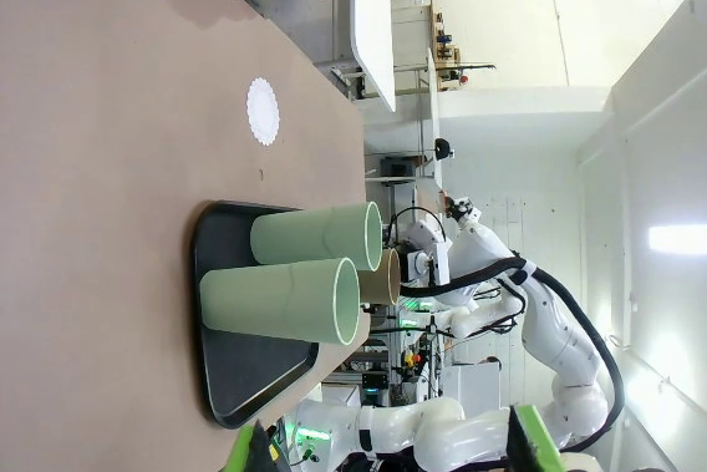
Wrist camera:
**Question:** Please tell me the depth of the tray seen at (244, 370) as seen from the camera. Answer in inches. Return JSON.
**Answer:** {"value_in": 21.0}

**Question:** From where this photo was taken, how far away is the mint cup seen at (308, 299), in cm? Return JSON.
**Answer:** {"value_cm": 40.7}

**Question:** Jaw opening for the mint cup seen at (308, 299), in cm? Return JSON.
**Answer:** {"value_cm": 7.0}

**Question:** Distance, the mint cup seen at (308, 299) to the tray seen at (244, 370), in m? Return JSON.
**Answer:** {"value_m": 0.196}

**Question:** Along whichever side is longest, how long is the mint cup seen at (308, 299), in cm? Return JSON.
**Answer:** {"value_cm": 16.9}

